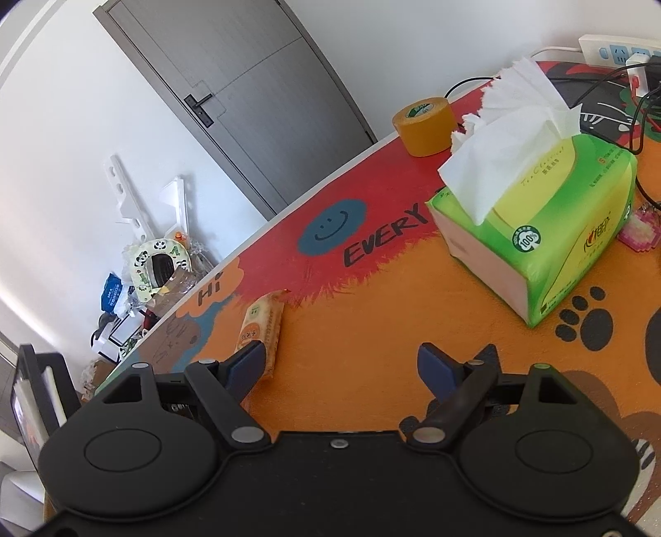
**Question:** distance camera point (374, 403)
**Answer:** About 19 cm

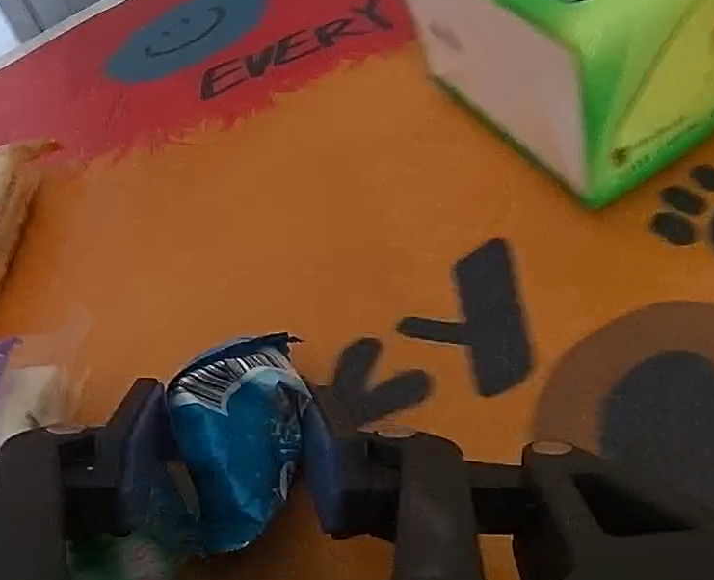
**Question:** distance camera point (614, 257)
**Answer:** About 18 cm

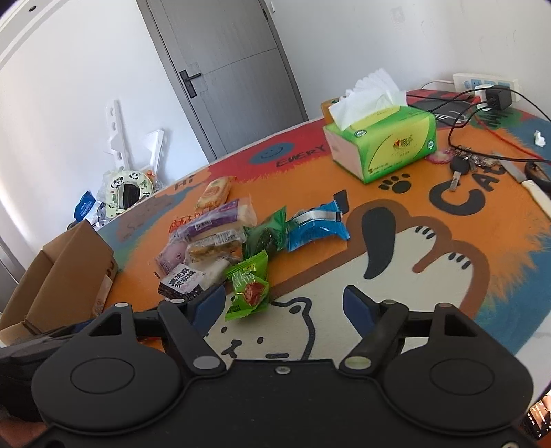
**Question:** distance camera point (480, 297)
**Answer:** About 14 cm

